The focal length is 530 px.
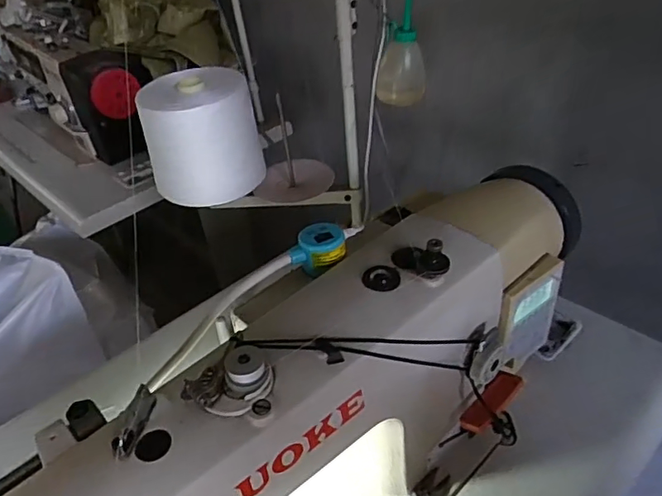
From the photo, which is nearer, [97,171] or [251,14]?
[97,171]

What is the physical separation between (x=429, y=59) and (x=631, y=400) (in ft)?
2.126

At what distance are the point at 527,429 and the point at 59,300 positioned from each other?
0.835 meters

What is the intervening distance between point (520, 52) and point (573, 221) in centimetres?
43.1

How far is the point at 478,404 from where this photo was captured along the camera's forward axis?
47.3 cm

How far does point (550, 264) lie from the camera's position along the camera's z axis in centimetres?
49.8

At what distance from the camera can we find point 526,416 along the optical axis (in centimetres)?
65.7

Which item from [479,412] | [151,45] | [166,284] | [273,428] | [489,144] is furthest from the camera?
[166,284]

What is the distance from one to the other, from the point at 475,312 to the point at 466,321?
0.044 feet

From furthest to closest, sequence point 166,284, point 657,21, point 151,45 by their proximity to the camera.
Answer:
1. point 166,284
2. point 151,45
3. point 657,21

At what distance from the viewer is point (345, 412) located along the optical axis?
1.173ft

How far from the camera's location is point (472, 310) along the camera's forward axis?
44.1 cm

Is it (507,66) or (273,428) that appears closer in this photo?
(273,428)

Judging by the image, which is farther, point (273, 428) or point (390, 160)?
point (390, 160)

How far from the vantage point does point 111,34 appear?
1128 mm

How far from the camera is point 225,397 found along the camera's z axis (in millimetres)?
327

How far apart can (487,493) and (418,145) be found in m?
0.709

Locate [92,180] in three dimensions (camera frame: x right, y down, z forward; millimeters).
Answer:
(-526, -148, 1142)

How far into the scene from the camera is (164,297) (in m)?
1.796

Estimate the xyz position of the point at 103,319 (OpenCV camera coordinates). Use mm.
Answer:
(-472, 149, 1076)

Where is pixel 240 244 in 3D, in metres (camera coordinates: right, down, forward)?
(-0.232, -0.009, 1.336)

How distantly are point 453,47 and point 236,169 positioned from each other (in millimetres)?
456

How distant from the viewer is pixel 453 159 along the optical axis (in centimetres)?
103.2
